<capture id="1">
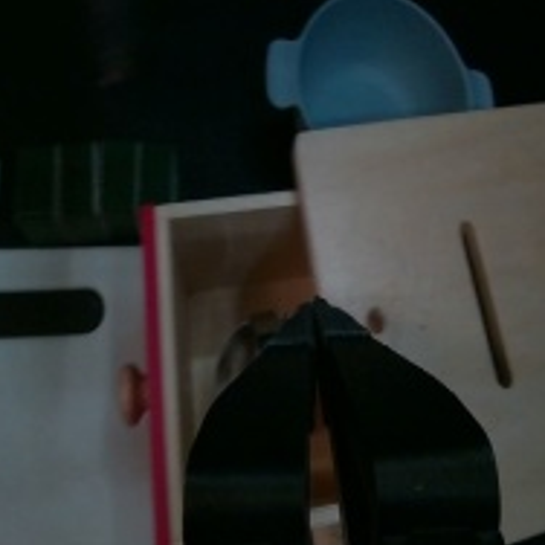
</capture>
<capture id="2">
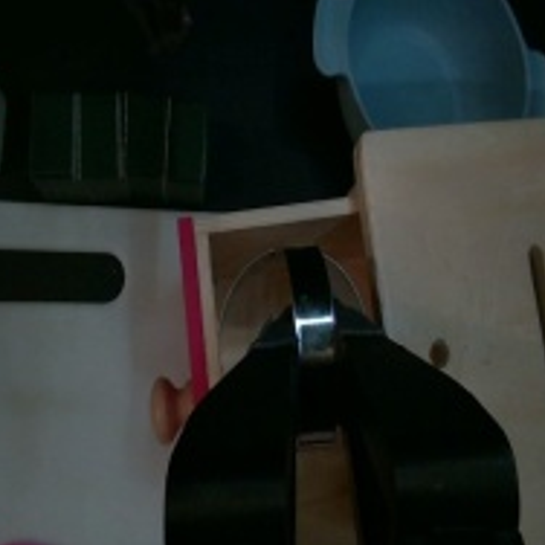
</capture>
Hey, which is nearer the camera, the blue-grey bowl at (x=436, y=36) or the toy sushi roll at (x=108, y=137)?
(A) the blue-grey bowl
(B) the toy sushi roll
B
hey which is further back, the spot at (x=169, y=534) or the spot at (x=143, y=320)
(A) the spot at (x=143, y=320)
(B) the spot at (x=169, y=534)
A
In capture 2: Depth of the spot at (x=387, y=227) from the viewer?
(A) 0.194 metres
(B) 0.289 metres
A
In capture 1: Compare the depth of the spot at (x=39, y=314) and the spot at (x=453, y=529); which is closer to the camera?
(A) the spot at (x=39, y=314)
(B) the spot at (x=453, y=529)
B
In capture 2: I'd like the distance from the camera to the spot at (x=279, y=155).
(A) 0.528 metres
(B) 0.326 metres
B
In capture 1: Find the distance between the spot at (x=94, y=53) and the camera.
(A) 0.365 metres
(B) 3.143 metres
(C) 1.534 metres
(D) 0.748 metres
A
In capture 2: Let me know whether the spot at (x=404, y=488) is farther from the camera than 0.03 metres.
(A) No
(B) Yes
B
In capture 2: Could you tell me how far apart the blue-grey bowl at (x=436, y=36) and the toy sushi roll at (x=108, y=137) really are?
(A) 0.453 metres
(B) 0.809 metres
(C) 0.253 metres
C
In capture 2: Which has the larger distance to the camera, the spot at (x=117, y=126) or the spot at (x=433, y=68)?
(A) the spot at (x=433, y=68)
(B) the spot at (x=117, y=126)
A
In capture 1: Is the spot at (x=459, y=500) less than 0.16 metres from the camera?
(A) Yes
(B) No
A
